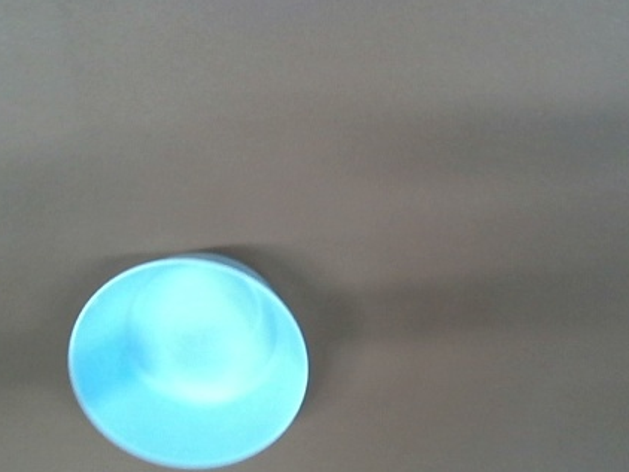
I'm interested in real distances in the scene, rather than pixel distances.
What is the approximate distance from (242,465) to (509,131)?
0.831 ft

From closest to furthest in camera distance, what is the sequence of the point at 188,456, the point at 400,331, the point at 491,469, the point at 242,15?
1. the point at 242,15
2. the point at 188,456
3. the point at 400,331
4. the point at 491,469

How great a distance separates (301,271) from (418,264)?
0.07m

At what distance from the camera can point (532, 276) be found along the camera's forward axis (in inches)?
12.84

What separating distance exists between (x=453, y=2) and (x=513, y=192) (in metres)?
0.10

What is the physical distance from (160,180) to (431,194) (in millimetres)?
142

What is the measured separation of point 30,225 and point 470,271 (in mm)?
240

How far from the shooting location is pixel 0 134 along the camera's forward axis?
0.959 feet

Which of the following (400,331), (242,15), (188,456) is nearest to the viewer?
(242,15)

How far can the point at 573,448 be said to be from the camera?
36.2cm

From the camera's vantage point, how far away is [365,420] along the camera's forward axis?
349 millimetres

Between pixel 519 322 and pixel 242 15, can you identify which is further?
pixel 519 322

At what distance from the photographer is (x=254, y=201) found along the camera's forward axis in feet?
1.01

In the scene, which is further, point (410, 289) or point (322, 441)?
point (322, 441)

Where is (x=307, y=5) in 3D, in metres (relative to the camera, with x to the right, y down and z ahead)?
(-0.003, -0.109, 0.282)

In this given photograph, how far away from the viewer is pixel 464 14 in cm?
28.6

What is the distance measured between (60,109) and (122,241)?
0.07 metres

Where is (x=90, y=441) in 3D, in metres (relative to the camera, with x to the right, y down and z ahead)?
(-0.138, 0.127, 0.346)

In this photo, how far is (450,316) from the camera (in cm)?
33.2

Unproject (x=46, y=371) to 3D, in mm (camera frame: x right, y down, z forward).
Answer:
(-156, 79, 331)

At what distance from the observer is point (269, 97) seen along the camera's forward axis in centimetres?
29.3

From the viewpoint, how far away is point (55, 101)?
28.9cm
